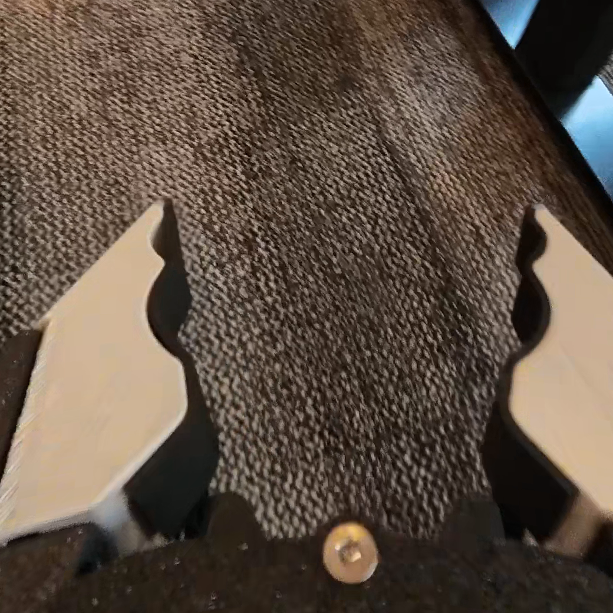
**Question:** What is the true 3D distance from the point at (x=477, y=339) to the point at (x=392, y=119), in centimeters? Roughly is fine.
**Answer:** 23

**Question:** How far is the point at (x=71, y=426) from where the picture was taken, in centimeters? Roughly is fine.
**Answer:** 8

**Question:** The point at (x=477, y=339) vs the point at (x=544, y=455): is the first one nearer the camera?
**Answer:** no

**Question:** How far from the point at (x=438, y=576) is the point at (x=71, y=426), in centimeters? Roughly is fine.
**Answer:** 5

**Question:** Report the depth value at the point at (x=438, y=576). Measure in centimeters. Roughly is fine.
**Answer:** 5

